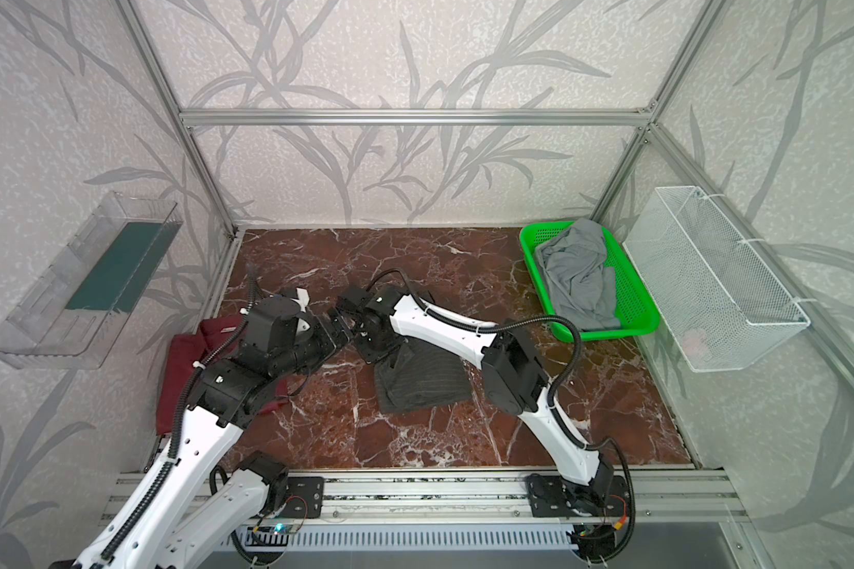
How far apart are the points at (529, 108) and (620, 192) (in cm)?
41.2
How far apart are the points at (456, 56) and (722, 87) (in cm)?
56.1
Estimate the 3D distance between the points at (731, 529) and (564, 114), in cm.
94.8
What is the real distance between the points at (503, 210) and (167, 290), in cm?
101.5
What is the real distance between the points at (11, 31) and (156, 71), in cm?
30.6
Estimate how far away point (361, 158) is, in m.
1.10
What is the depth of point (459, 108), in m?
0.98
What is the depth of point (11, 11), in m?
0.57
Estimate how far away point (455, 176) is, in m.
1.15
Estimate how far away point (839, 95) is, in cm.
58.7
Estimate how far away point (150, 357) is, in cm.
89.7
